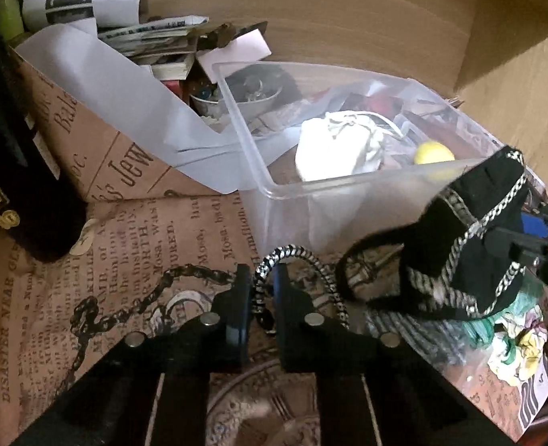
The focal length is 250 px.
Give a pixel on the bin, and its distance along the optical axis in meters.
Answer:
(246, 142), 0.107 meters

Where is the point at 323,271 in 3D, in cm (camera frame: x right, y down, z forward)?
(2.9, 2.9, 14.1)

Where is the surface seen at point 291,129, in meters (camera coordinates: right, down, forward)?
(0.020, -0.100, 0.250)

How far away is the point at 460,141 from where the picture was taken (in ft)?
0.681

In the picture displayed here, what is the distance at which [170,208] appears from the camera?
0.550ft

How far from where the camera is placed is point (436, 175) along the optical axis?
125 millimetres

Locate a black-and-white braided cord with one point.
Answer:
[291, 250]

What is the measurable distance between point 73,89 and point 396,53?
0.440 meters

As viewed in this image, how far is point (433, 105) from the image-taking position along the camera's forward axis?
22.8 centimetres

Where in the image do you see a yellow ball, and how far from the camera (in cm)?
[433, 153], 20.5 cm

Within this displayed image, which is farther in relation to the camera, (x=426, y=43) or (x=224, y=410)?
(x=426, y=43)

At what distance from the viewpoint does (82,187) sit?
154mm

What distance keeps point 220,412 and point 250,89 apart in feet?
0.843

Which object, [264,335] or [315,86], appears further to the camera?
[315,86]

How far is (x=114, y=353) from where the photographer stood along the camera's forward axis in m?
0.056

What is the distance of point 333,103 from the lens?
26.4 cm

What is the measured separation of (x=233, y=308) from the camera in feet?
0.290

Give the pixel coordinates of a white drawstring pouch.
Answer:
[339,147]

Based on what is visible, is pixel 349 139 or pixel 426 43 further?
pixel 426 43

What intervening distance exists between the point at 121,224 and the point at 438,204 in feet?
0.677

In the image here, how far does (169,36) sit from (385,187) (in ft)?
0.622
